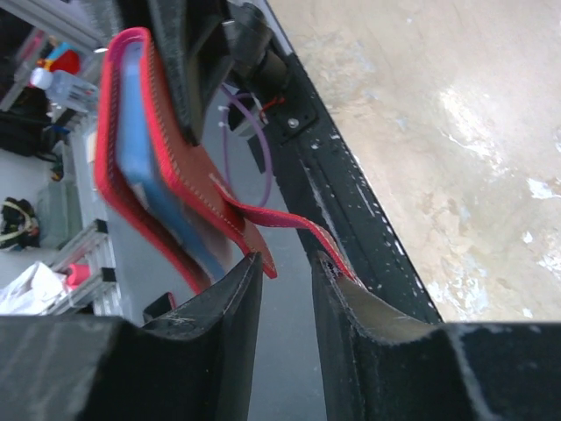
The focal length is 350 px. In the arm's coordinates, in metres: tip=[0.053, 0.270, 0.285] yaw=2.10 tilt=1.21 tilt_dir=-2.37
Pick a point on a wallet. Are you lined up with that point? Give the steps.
Wallet: pixel (209, 203)
Where the gripper would land if lowered straight down: (424, 286)
Error right in the image: about -0.005 m
Error up in the image: about 0.015 m
Image right, in the arm's axes = (cos(yaw), sin(yaw)) = (cos(2.10), sin(2.10)) = (-0.505, 0.863)
Image up, in the arm's axes = (-sin(yaw), cos(yaw)) = (-0.863, -0.505)
Move = error right * image right + error up * image up = -0.005 * (-0.505, 0.863) + 0.015 * (-0.863, -0.505) = (-0.010, -0.012) m
New position = tip + move = (0.053, 0.270) + (-0.010, -0.012) = (0.043, 0.258) m
Length of the move = sqrt((-0.010)^2 + (-0.012)^2) = 0.016 m
Lined up (within 0.02 m)? 0.016 < 0.02, so yes
